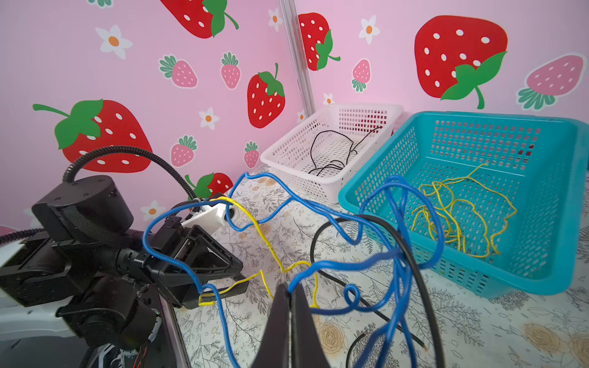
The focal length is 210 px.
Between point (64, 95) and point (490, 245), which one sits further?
point (64, 95)

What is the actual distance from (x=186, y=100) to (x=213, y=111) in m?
0.080

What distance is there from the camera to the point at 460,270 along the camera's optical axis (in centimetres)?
26.7

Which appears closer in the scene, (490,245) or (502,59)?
(490,245)

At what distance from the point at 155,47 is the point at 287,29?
43.5 centimetres

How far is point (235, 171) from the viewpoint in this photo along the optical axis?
764mm

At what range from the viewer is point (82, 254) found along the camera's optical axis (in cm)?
25.2

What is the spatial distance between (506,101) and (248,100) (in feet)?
2.243

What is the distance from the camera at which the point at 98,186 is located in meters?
0.234

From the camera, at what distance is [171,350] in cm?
34.8

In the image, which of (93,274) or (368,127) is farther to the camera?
(368,127)

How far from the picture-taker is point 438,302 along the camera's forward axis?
0.979ft

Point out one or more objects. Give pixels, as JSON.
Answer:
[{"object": "blue cable", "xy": [335, 264]}, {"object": "black cable", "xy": [409, 255]}]

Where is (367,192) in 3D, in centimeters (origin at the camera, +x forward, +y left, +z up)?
(40.8, -15.2, -2.6)

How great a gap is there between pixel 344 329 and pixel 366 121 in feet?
1.763

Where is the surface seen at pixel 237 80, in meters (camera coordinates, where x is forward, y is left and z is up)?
(0.678, 0.175, 0.303)

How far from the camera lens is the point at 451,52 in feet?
1.556

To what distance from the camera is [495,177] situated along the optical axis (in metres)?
0.425
